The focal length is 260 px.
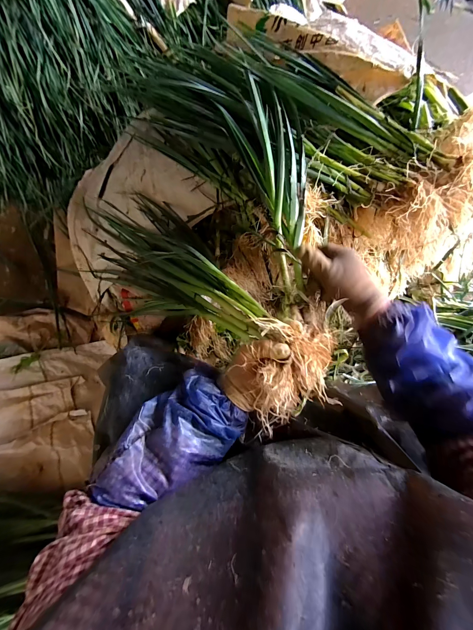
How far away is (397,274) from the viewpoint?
60.2 centimetres

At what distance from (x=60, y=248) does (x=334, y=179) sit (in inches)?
34.41

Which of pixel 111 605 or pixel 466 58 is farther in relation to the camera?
pixel 466 58

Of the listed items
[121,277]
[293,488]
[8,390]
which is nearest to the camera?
[293,488]

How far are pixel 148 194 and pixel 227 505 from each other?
2.212 feet

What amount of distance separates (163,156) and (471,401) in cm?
79.0

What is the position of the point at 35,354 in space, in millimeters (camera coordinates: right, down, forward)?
(-600, 119, 824)

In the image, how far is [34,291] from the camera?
92.5 cm

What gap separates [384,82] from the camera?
1.468ft

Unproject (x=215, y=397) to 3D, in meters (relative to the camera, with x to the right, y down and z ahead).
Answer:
(-0.025, 0.108, 0.340)

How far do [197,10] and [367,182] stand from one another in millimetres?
1236

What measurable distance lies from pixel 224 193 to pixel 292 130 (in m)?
0.173

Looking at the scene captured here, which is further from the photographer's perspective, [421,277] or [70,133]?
[70,133]

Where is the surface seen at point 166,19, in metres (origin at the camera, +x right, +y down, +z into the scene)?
(-0.265, -1.171, 1.043)

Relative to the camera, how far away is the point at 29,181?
104.2cm

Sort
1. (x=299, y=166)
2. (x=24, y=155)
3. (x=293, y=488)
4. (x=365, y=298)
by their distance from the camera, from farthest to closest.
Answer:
(x=24, y=155) > (x=299, y=166) > (x=365, y=298) > (x=293, y=488)

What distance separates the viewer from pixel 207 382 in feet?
1.145

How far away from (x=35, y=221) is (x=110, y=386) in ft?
2.934

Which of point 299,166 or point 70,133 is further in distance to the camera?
point 70,133

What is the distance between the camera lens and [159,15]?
3.416 ft

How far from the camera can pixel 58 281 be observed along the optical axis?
2.958 feet

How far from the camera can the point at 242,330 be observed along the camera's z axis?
1.254 feet

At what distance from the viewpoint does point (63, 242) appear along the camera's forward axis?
894 millimetres
